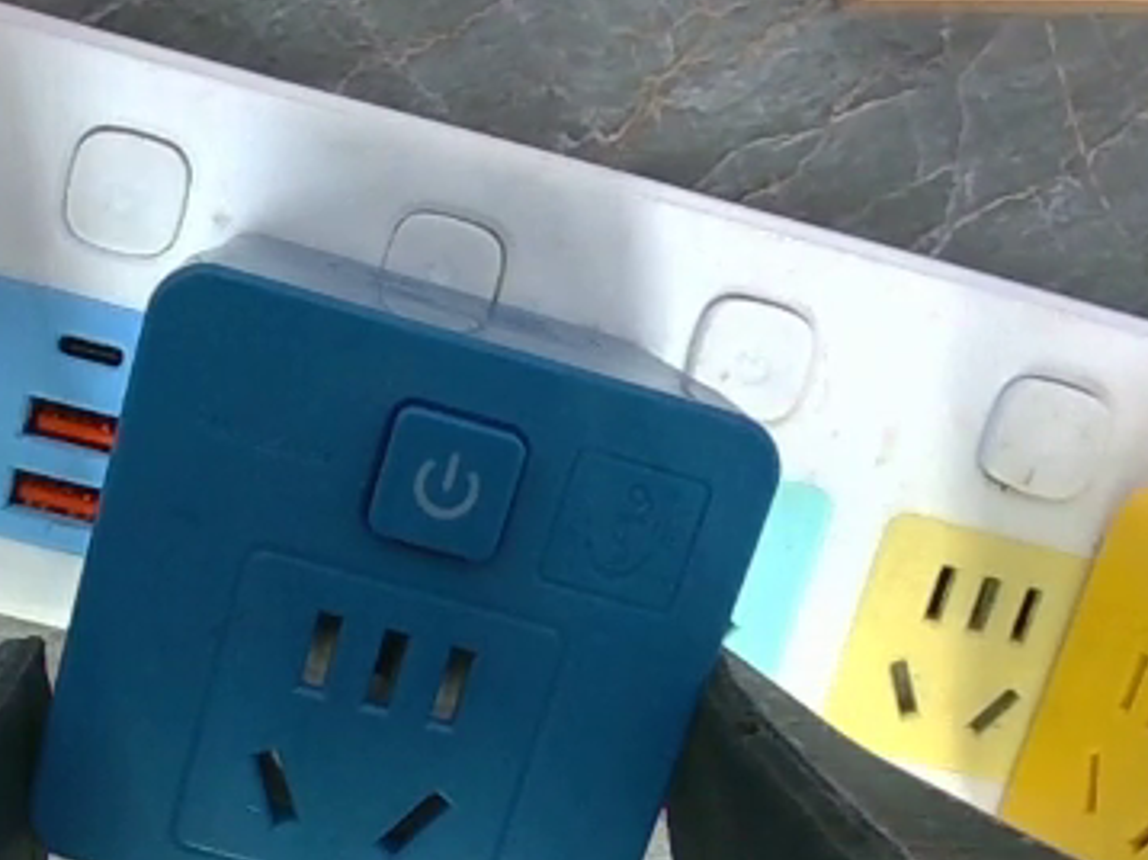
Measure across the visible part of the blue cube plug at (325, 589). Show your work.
Actual size ≈ 5.7 cm
Endpoints: (98, 529), (700, 688)
Apparent size = √((700 - 98)² + (688 - 529)²) = 623 px
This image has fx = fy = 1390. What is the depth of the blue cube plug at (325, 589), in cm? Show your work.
Depth = focal length · actual size / apparent size = 1390 · 5.7 / 623 = 12.7 cm
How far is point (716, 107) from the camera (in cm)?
20.4
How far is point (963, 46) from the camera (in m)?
0.203
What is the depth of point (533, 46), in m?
0.202
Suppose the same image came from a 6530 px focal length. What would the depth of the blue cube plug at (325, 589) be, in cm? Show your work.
Depth = focal length · actual size / apparent size = 6530 · 5.7 / 623 = 59.7 cm
